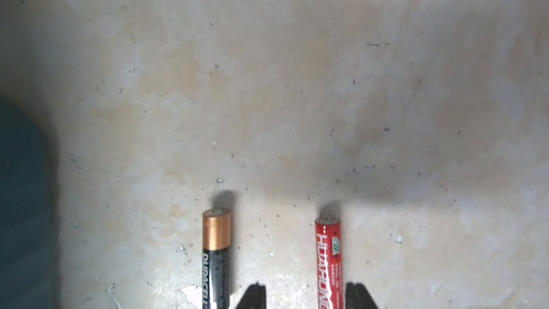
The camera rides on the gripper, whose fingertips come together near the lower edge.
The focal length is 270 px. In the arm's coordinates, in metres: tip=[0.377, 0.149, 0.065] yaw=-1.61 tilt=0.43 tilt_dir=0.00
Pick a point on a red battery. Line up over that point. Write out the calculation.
Red battery: pixel (327, 223)
Where the gripper would land: (302, 245)
Gap right in the picture ≈ 0.012 m
Gap up in the picture ≈ 0.013 m
Picture right, in the arm's axes = (cos(yaw), sin(yaw)) = (cos(-1.61), sin(-1.61)) = (-0.039, -0.999)
Picture up, in the arm's axes = (-sin(yaw), cos(yaw)) = (0.999, -0.039)
Move = gap right · picture right + gap up · picture up = 0.012 · (-0.039, -0.999) + 0.013 · (0.999, -0.039) = (0.013, -0.012) m
New position = tip + move = (0.377, 0.149) + (0.013, -0.012) = (0.390, 0.137) m
Length of the move = √(0.013² + (-0.012)²) = 0.018 m
Lined up to begin with (within 0.02 m)? 0.018 < 0.02, so yes
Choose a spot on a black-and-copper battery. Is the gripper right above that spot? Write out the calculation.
Black-and-copper battery: pixel (217, 218)
Where the gripper would land: (302, 245)
Gap right in the picture ≈ -0.043 m
Gap up in the picture ≈ 0.016 m
Picture right, in the arm's axes = (cos(yaw), sin(yaw)) = (cos(-1.61), sin(-1.61)) = (-0.039, -0.999)
Picture up, in the arm's axes = (-sin(yaw), cos(yaw)) = (0.999, -0.039)
Move = gap right · picture right + gap up · picture up = -0.043 · (-0.039, -0.999) + 0.016 · (0.999, -0.039) = (0.018, 0.042) m
New position = tip + move = (0.377, 0.149) + (0.018, 0.042) = (0.395, 0.191) m
Length of the move = √(0.018² + 0.042²) = 0.046 m
Lined up (within 0.02 m)? 0.046 ≥ 0.02, so no
